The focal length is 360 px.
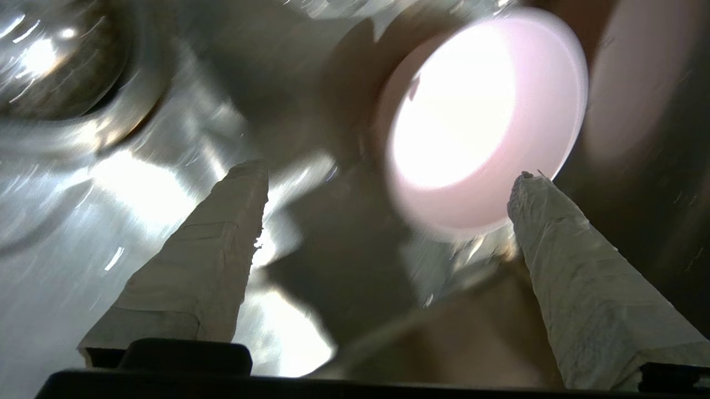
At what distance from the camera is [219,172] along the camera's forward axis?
8.10 inches

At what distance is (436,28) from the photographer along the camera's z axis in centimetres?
21.1

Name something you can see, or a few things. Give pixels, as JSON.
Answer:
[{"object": "pink bowl", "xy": [477, 116]}]

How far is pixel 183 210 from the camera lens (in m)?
0.206
